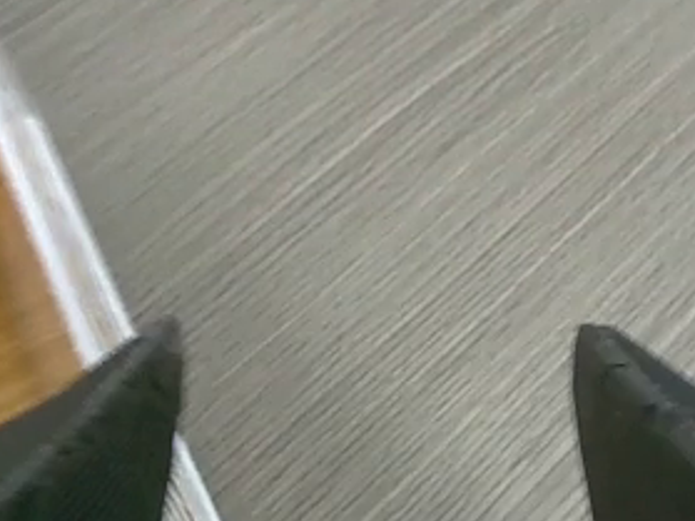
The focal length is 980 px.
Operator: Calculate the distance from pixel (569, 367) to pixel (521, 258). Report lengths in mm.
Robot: Best guess: 34 mm.
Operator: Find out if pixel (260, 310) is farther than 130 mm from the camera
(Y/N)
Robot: Y
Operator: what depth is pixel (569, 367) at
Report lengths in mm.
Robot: 254 mm, roughly.
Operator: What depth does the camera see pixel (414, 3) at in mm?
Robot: Roughly 313 mm from the viewpoint.
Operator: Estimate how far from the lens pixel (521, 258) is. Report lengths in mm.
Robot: About 269 mm.
